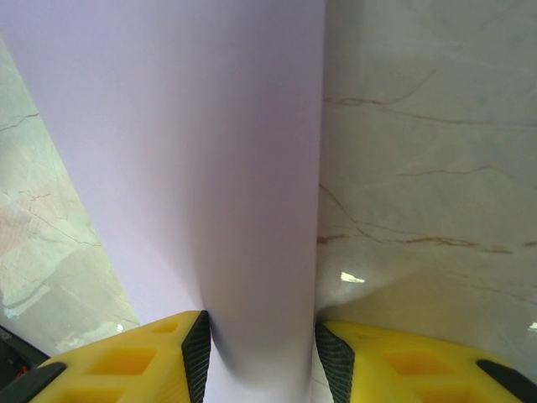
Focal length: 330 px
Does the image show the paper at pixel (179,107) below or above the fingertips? In the image, the paper at pixel (179,107) is above the fingertips.
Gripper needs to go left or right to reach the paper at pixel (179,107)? For alignment with the paper at pixel (179,107), the direction of travel is left.
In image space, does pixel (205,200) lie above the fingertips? Yes.
